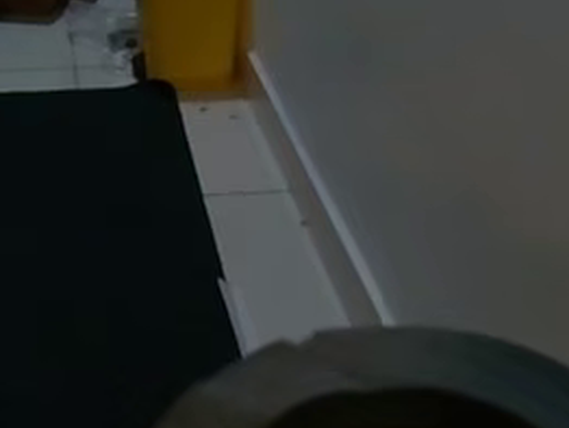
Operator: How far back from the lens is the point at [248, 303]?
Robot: 127.7 centimeters
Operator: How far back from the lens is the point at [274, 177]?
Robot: 158.1 centimeters
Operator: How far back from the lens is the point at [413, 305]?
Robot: 105.3 centimeters
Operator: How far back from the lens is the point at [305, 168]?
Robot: 143.9 centimeters
